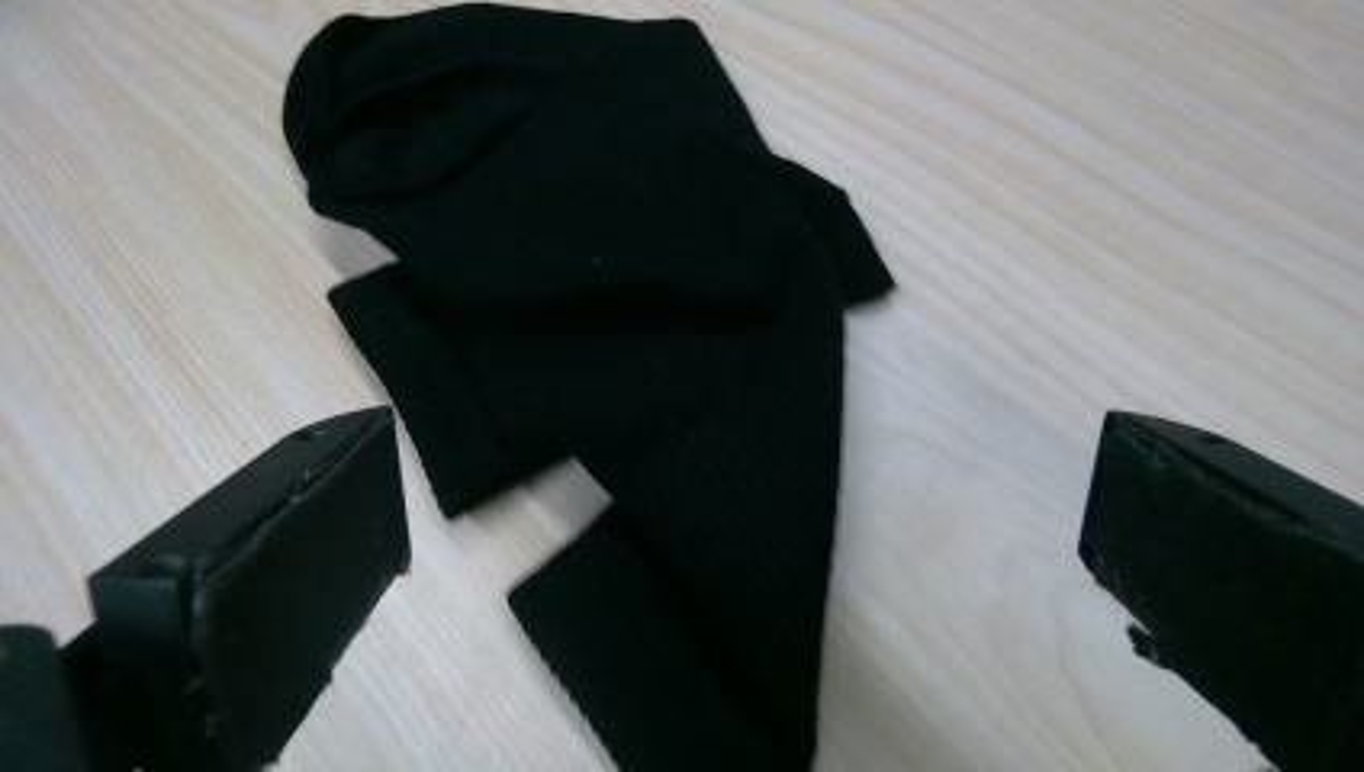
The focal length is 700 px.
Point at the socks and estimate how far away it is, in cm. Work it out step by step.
Location: (612, 275)
Edges: (425, 473), (868, 237)
Size in pixels = √((868 - 425)² + (473 - 237)²) = 502 px
Physical size ≈ 12.7 cm
Depth = focal length · physical size / size in pixels = 700 · 12.7 / 502 = 17.7 cm
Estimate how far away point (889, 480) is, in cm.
16.3
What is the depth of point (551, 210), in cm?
19.3
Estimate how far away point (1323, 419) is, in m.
0.160
